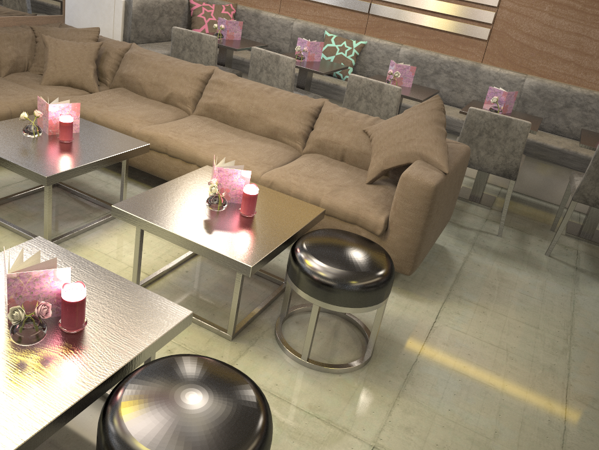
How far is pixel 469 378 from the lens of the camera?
2377 millimetres

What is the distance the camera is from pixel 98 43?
12.1 feet

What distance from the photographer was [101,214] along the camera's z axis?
3.02 m

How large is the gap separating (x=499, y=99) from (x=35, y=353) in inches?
133

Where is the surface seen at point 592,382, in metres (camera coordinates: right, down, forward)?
(1.25, 0.67, 2.51)

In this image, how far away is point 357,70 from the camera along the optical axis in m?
5.06

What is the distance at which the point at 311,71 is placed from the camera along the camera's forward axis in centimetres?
419

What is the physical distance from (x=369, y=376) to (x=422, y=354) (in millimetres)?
314

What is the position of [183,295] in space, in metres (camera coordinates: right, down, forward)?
(-0.51, 0.31, 2.52)

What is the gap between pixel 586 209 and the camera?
4356 millimetres

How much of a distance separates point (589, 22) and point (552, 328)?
271 centimetres

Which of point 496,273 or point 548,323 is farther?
point 496,273

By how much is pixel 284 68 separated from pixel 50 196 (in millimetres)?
1979

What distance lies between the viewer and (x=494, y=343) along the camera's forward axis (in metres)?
2.63

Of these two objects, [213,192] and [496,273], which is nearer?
[213,192]

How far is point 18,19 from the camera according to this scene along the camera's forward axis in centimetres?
391

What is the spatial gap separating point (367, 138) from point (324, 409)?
156 cm

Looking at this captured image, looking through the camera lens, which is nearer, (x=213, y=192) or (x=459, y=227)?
(x=213, y=192)

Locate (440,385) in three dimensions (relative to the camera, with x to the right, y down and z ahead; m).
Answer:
(0.56, 0.63, 2.31)

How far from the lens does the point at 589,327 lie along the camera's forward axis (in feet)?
9.51

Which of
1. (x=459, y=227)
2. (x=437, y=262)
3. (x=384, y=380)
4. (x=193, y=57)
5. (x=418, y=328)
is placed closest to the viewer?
(x=384, y=380)

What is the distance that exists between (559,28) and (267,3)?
263 cm

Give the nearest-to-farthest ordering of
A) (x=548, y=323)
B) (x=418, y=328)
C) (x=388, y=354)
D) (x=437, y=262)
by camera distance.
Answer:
(x=388, y=354), (x=418, y=328), (x=548, y=323), (x=437, y=262)
